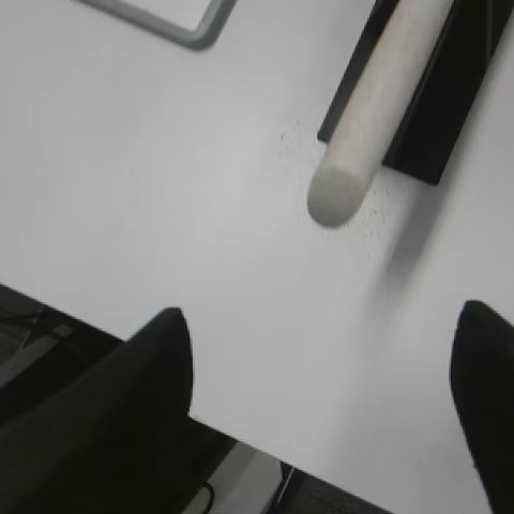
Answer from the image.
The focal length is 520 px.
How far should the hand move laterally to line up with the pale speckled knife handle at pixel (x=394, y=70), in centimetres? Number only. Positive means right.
2.5
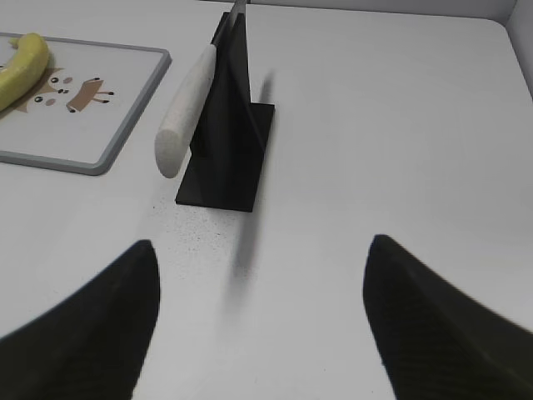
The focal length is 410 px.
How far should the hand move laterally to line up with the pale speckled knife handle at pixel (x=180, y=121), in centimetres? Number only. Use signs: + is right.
-5.1
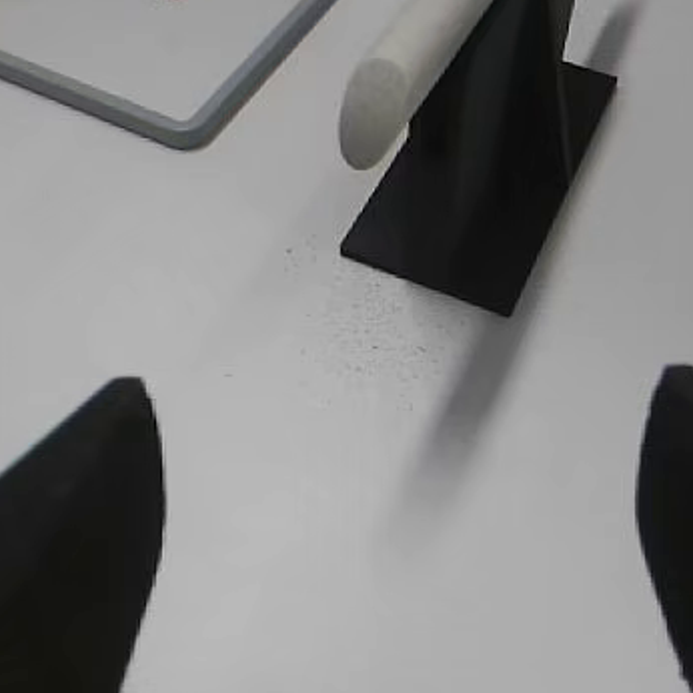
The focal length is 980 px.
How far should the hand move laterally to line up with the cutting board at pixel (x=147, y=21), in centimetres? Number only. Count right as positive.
-12.4
